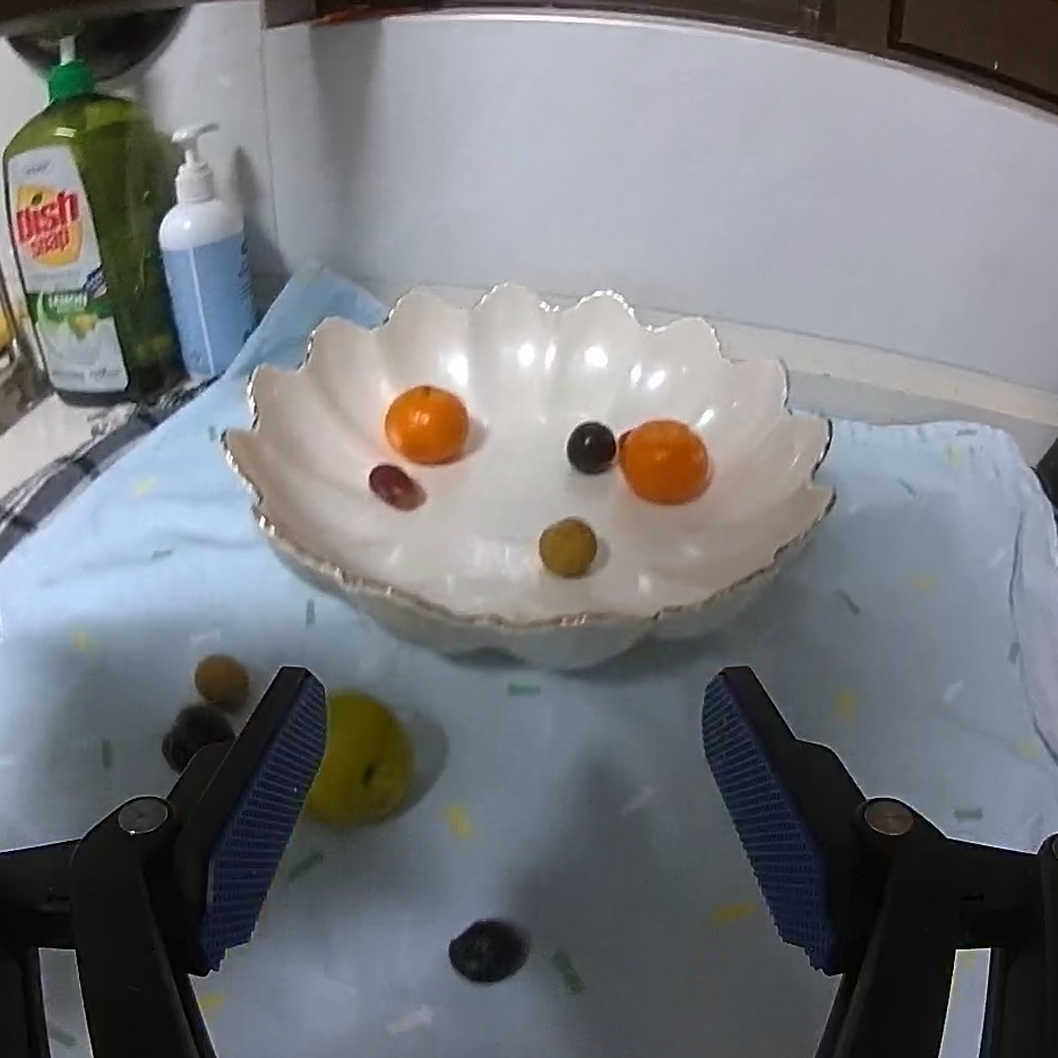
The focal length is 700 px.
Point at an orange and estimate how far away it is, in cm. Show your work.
Pixel: (664, 461)
Edge pixels: (618, 462), (708, 462)
Size in pixels = 708 - 618 = 90 px
Actual size ≈ 4.7 cm
Depth = focal length × actual size / size in pixels = 700 × 4.7 / 90 = 36.6 cm
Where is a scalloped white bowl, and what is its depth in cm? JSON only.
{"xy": [450, 574], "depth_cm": 31.7}
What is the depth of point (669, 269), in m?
0.425
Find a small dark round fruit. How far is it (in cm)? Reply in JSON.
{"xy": [489, 952], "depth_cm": 17.5}
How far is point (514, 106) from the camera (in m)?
0.382
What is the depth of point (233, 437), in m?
0.292
